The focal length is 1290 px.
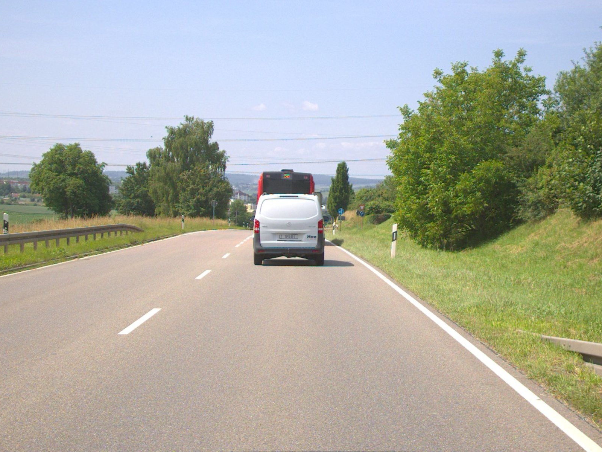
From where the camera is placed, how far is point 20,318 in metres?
17.1

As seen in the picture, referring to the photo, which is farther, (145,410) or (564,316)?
(564,316)

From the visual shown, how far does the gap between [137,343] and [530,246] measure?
92.3 ft

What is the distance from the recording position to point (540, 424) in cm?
900

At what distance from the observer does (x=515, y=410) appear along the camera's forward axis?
969 centimetres

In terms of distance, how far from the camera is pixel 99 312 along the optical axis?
18.2 meters

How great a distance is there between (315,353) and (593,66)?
4111 centimetres

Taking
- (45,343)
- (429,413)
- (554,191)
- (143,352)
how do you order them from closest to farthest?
1. (429,413)
2. (143,352)
3. (45,343)
4. (554,191)

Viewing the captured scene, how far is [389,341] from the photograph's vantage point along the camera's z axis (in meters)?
14.4

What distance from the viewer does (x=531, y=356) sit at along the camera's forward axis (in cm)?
1241

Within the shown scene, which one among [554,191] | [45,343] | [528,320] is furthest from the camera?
[554,191]

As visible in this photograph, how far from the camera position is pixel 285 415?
9441mm

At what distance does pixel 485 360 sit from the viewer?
12.7 metres

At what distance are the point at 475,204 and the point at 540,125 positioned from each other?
16.7ft

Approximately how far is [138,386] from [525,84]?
144 ft

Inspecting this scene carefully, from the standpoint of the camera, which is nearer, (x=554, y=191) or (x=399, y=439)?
(x=399, y=439)

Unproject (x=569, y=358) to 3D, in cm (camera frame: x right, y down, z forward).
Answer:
(248, 121, 1187)

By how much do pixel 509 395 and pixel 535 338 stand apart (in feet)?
11.0

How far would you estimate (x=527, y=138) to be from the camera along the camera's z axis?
4886 centimetres

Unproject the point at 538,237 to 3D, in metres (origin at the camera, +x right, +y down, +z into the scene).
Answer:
(7.82, 0.38, 42.43)

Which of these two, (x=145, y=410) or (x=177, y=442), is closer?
(x=177, y=442)

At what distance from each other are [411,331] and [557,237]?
2501 cm

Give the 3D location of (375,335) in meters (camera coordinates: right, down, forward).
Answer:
(0.89, 1.30, 15.40)
